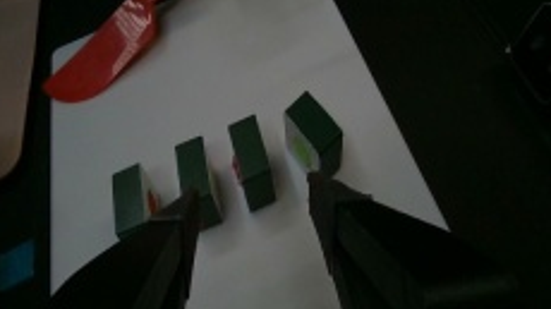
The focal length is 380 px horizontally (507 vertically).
- With the gripper opened to 1 centimetre, will the dark green block at (x=252, y=166) fit between the fingers?
- No.
- please estimate depth for the dark green block at (x=252, y=166)
Roughly is fine. Reply in plain English.
- Around 25 centimetres.
